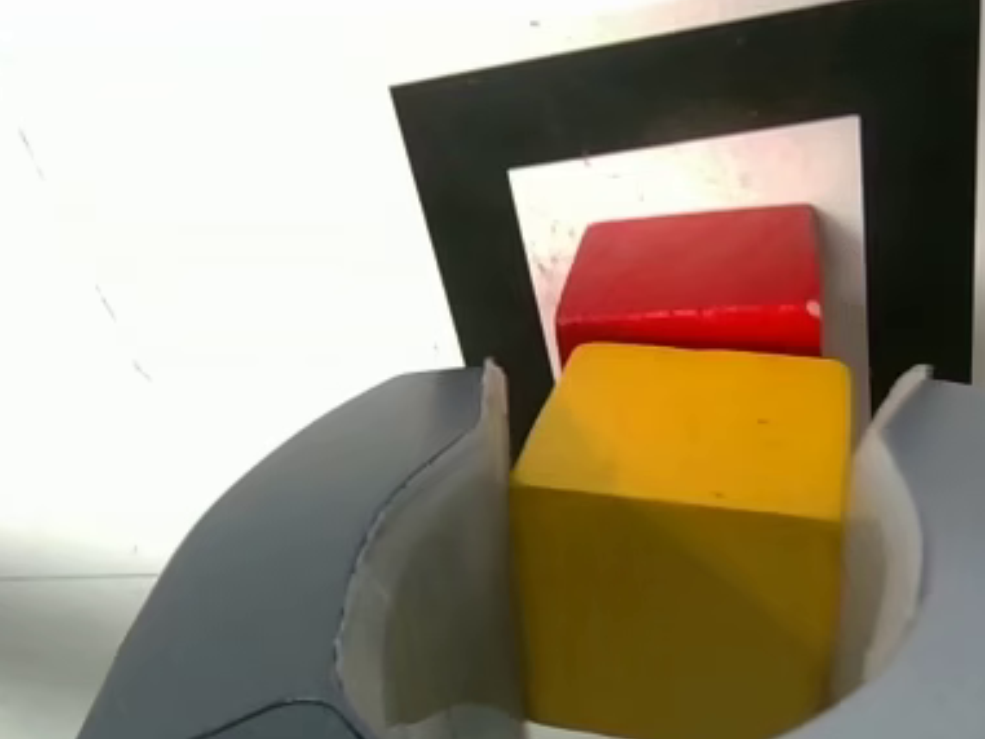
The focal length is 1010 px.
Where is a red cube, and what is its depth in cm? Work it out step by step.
Position in the image: (696, 272)
Edges: (563, 287), (826, 279)
Size in pixels = sqrt((826 - 563)^2 + (287 - 279)^2) = 263 px
Real size ≈ 4.1 cm
Distance = focal length * real size / size in pixels = 1010 * 4.1 / 263 = 15.7 cm
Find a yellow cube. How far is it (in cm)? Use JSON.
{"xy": [686, 551], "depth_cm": 11.9}
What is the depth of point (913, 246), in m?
0.18
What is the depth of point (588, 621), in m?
0.13
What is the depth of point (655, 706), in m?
0.13
